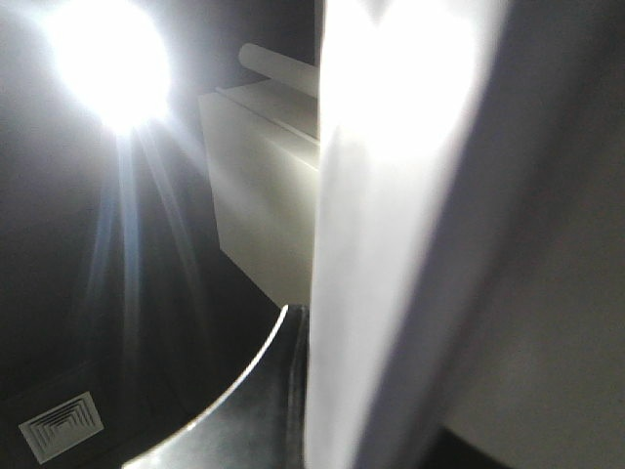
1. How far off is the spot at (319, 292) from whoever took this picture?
8.8 cm
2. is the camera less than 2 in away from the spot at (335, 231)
No
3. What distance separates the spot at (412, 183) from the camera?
7.9 cm
